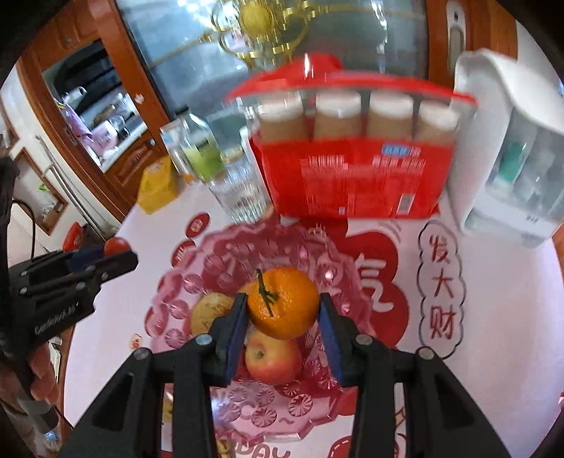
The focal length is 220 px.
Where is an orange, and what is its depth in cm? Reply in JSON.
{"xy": [282, 302], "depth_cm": 10.3}
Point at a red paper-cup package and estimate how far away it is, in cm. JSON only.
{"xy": [343, 143], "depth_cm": 21.7}
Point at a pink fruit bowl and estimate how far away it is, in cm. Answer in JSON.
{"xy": [253, 412], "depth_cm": 17.6}
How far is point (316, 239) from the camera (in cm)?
24.8
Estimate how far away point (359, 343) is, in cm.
7.5
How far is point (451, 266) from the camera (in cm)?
25.0
